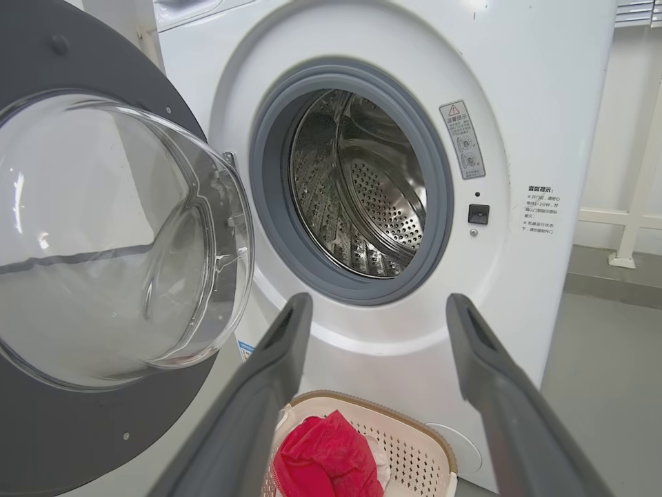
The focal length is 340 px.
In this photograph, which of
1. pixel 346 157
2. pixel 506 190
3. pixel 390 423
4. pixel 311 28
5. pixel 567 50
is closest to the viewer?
pixel 567 50

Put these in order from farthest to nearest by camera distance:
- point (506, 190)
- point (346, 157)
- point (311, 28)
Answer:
point (346, 157), point (311, 28), point (506, 190)

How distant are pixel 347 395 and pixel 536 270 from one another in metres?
0.379

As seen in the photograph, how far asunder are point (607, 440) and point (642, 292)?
605 millimetres

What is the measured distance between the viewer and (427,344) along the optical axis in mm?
463

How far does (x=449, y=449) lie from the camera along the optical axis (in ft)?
1.443

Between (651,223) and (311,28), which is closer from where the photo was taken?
(311,28)

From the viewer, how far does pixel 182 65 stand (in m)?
0.566

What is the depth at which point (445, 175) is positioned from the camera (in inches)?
15.30

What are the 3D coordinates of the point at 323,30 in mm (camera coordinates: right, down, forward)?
(-9, -257, 420)

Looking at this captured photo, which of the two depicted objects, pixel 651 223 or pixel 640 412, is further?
pixel 651 223

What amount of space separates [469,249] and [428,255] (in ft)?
0.174

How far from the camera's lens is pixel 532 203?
0.324 meters

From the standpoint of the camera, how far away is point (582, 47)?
0.872 feet

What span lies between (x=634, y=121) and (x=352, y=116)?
91.6cm

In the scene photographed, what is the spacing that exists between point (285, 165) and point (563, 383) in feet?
2.525

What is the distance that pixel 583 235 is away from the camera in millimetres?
1139

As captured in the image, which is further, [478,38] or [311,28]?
[311,28]

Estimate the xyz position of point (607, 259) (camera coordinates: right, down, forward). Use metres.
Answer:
(0.960, 0.033, 1.070)

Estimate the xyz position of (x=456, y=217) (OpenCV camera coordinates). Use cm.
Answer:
(15.0, -3.8, 39.6)

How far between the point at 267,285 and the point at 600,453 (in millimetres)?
699

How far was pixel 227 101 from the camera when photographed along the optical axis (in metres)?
0.555

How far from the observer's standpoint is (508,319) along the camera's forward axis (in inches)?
14.78
